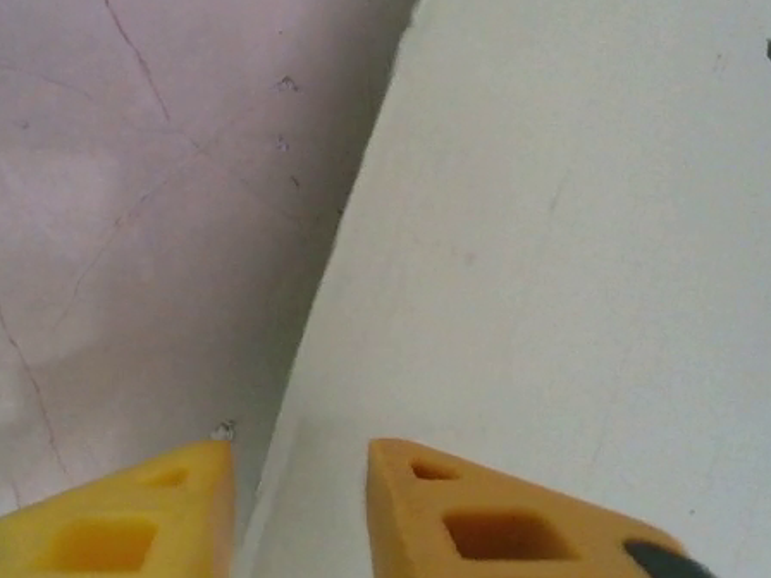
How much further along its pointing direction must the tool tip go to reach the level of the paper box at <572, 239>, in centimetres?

6.3 centimetres

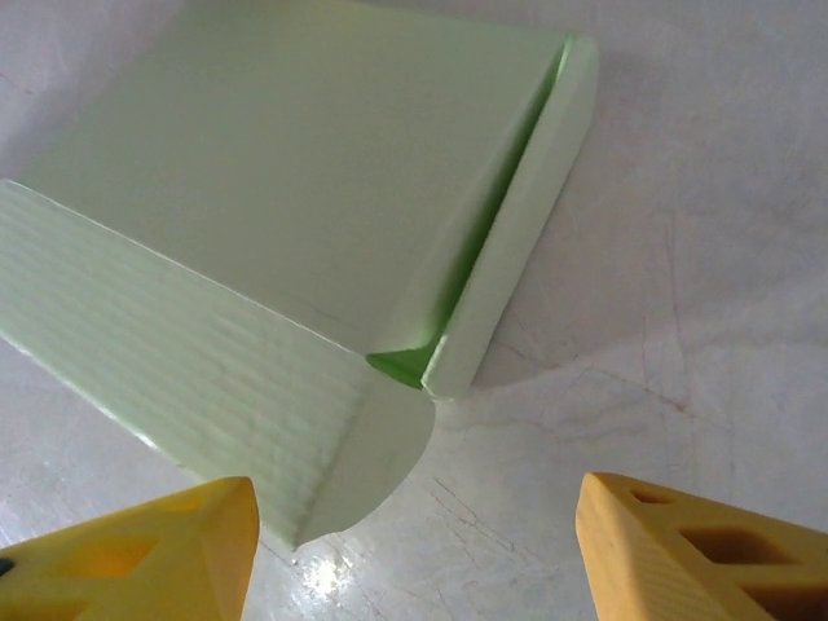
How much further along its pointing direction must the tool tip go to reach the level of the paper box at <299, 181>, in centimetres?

6.5 centimetres

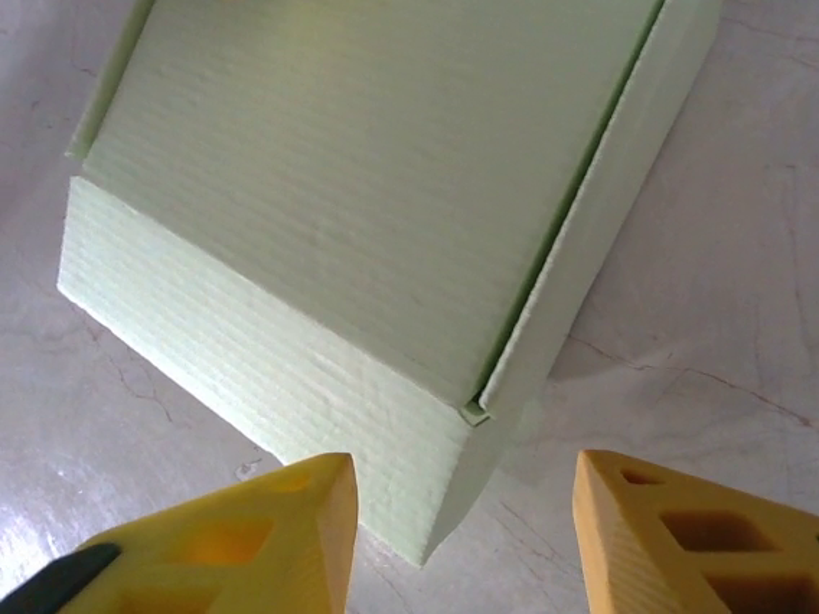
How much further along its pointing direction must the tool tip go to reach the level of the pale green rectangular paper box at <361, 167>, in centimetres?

5.6 centimetres

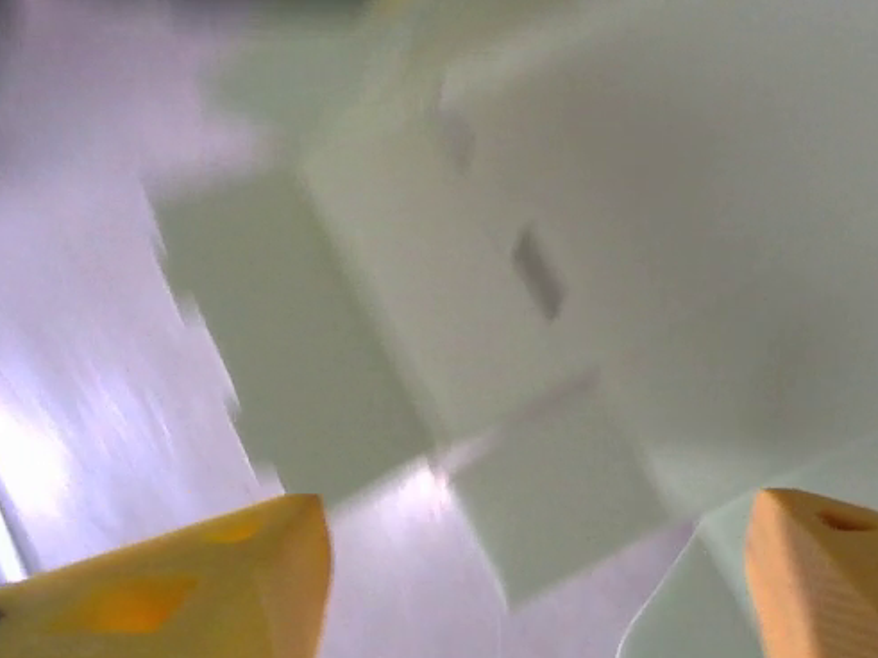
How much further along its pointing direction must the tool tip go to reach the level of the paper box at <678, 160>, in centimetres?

9.5 centimetres

